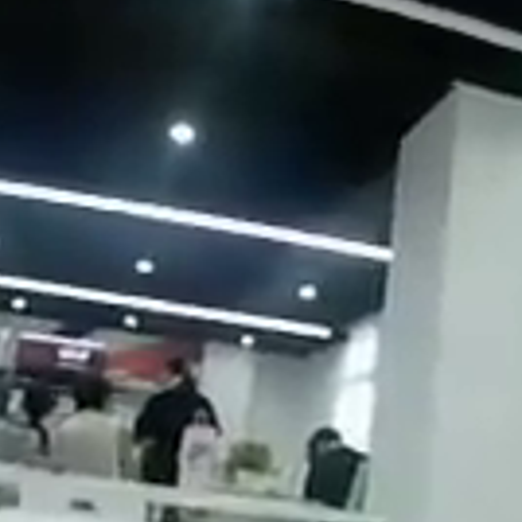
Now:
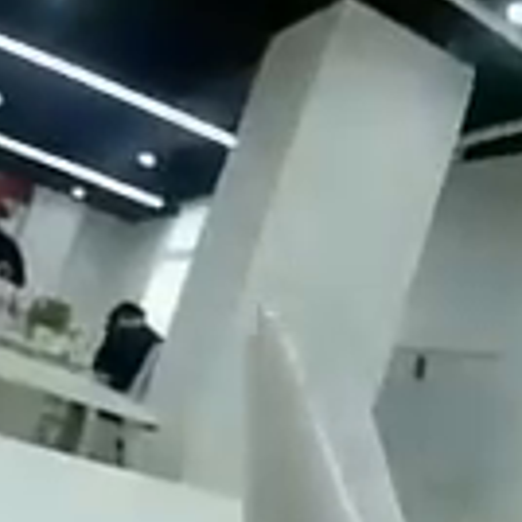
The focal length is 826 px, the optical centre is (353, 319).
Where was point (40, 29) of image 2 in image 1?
[173, 188]
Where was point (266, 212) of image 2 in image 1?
[439, 309]
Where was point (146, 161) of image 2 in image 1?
[306, 294]
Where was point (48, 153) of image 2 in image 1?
[210, 308]
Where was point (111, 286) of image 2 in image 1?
[301, 419]
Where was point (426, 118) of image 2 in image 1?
out of view
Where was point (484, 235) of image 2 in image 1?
out of view
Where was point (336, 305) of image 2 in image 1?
out of view
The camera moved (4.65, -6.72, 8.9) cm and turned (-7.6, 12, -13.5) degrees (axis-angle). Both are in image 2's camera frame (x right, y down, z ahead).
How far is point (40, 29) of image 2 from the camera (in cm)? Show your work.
Match in image 1: (173, 188)
Lens distortion: too large to triangulate
Depth ≈ 407.8 cm
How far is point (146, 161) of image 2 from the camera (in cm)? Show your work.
Match in image 1: (306, 294)
Lens distortion: too large to triangulate
Depth ≈ 511.0 cm
